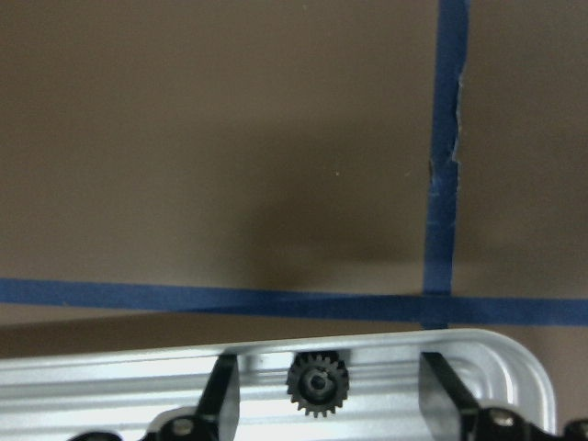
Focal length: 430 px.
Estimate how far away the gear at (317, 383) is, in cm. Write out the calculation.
Actual size: about 2.0 cm
Edge pixels: (317, 352), (317, 413)
Size in the image = 413 - 352 = 61 px
Depth = focal length * actual size / size in the image = 430 * 2.0 / 61 = 14.1 cm
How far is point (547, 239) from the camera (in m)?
0.15
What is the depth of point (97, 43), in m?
0.15
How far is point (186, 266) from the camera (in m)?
0.16
